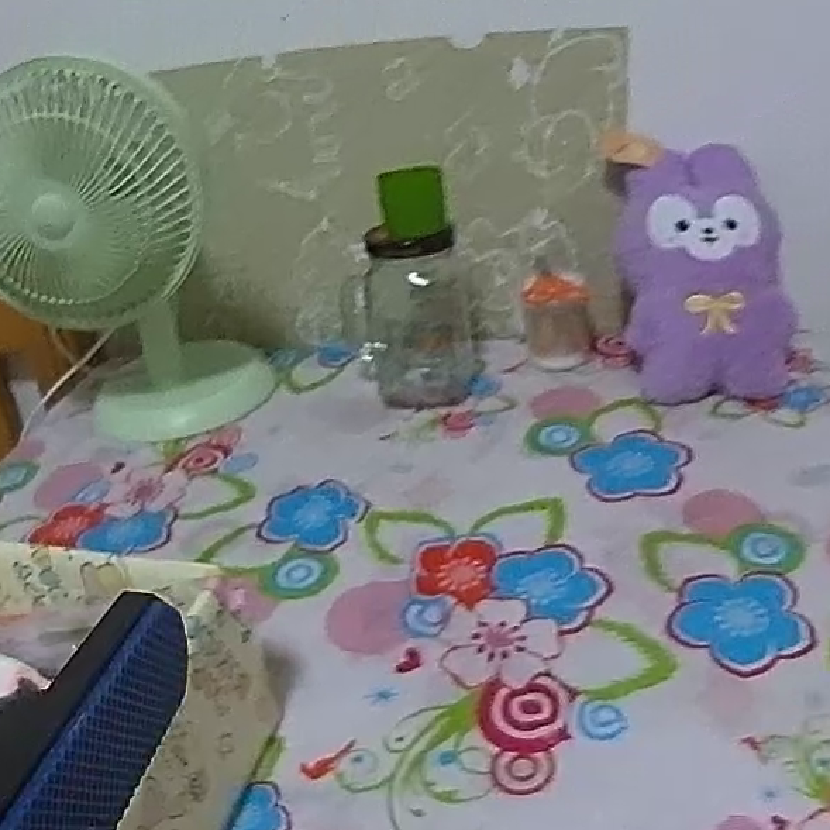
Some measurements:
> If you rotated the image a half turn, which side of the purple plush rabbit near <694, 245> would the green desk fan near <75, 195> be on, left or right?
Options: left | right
right
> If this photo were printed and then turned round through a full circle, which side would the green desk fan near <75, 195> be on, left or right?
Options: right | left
left
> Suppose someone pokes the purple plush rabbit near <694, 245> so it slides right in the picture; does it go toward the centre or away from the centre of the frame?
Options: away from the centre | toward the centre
away from the centre
